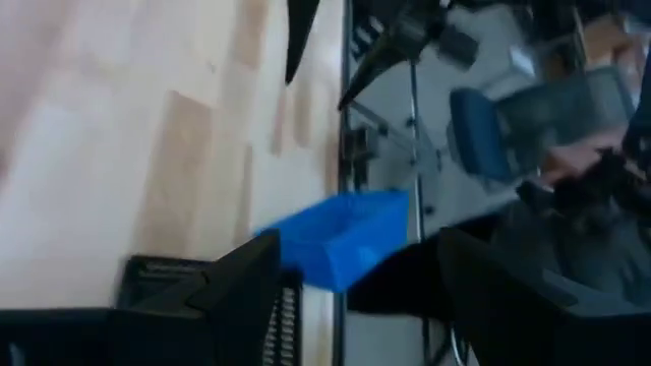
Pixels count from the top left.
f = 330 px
- What would it take, sideways and vertically, for the arm to point at the black basket @ <153, 272>? Round it.
- Move 14 cm to the left and 9 cm down.
